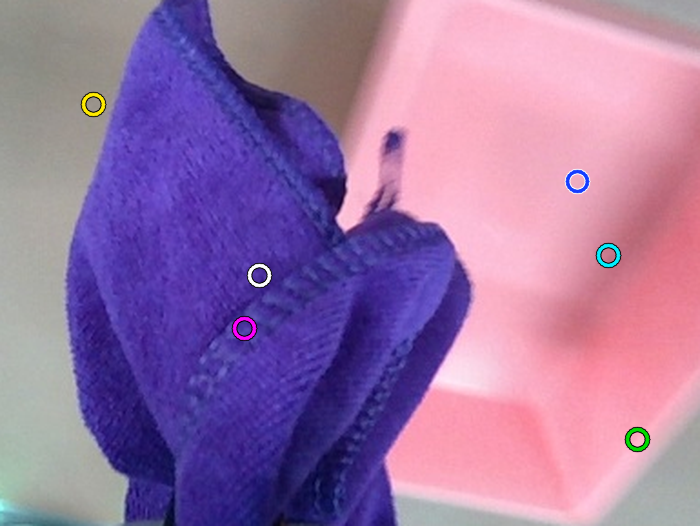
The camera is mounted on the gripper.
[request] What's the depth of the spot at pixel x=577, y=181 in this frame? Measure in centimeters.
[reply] 46.5
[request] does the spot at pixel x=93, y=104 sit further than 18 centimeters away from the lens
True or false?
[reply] True.
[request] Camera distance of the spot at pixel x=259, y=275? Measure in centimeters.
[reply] 12.6
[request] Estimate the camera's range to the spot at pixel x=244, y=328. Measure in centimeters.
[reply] 11.6
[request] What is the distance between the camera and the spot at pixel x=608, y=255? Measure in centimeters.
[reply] 50.2
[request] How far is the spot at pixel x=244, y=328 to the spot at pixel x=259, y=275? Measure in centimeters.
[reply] 1.3
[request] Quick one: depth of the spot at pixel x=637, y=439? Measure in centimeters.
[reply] 47.6
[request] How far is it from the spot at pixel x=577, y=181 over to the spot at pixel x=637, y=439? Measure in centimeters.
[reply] 17.2
